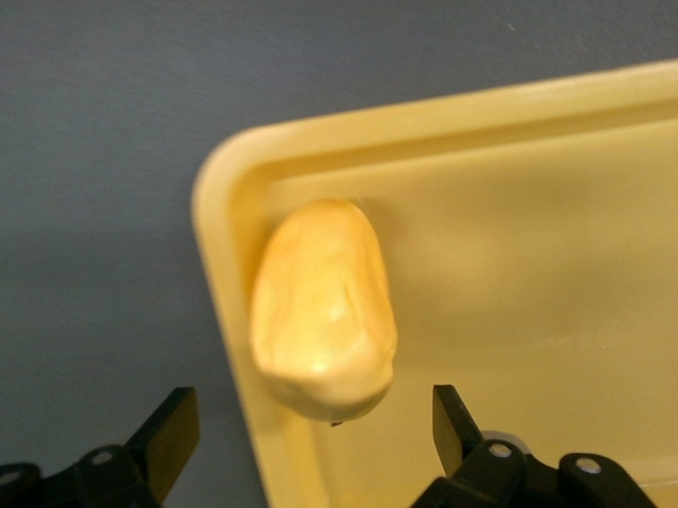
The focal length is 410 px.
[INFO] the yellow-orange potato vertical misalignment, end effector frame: 1.5in up
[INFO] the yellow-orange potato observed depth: 6.5in
